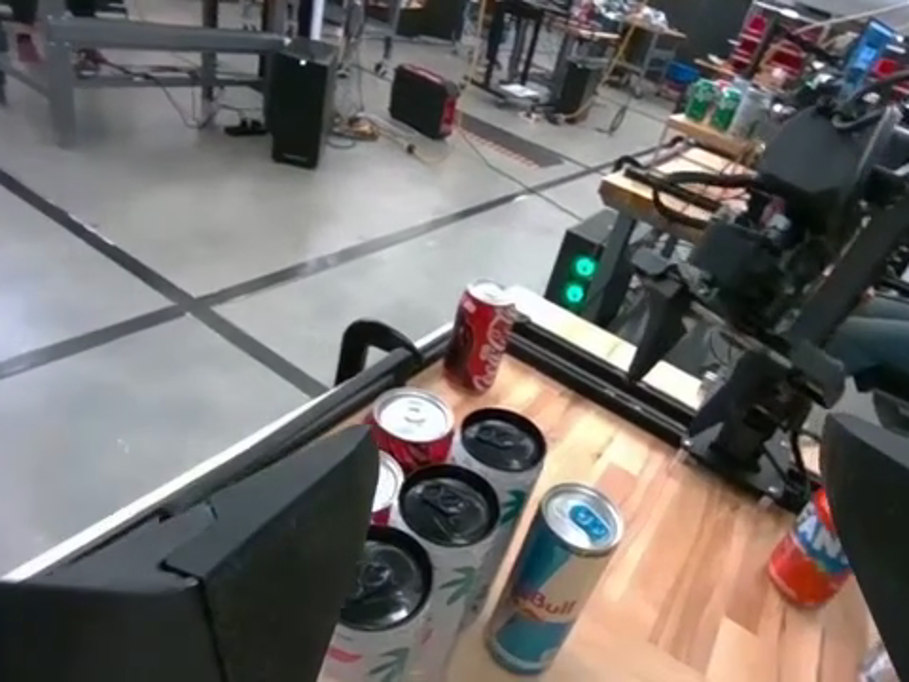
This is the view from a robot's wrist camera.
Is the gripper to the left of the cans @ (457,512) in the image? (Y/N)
N

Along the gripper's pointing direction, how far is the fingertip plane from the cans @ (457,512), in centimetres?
17.1 centimetres

